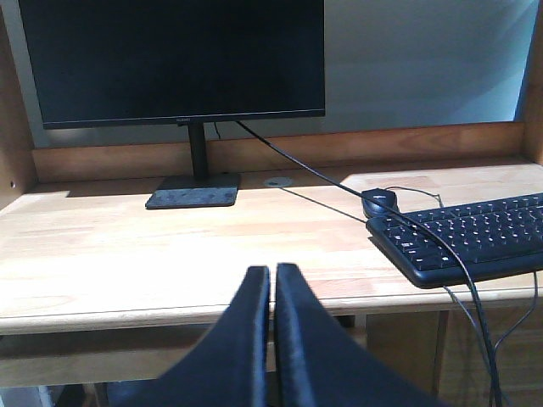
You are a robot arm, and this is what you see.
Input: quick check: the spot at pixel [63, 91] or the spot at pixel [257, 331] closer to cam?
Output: The spot at pixel [257, 331].
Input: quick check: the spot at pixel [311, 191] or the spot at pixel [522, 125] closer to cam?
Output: The spot at pixel [311, 191].
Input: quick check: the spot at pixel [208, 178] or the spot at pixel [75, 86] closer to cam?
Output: The spot at pixel [75, 86].
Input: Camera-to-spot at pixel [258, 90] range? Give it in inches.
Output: 31.5in.
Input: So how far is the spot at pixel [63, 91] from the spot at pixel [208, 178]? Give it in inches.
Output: 12.9in.
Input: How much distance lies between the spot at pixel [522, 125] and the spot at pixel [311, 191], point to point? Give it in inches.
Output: 21.5in.
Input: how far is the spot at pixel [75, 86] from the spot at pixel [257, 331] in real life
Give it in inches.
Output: 32.0in.
